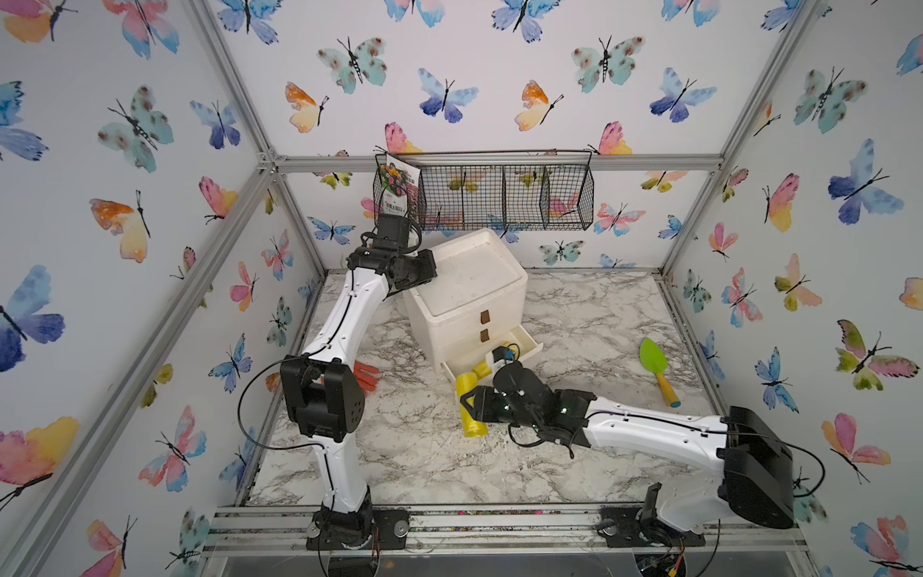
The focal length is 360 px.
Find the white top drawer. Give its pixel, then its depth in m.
(484, 315), 0.854 m
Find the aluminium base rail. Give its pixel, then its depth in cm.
(225, 532), 76.1 cm
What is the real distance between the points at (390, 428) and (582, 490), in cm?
47.0
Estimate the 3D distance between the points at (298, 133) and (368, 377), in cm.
64.9
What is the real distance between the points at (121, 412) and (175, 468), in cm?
23.5
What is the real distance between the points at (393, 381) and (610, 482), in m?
0.583
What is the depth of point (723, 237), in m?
0.990
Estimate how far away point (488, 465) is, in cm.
83.7
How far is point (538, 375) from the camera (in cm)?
98.9
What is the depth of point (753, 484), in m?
0.405
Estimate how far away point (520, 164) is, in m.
0.936
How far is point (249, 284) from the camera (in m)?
0.914
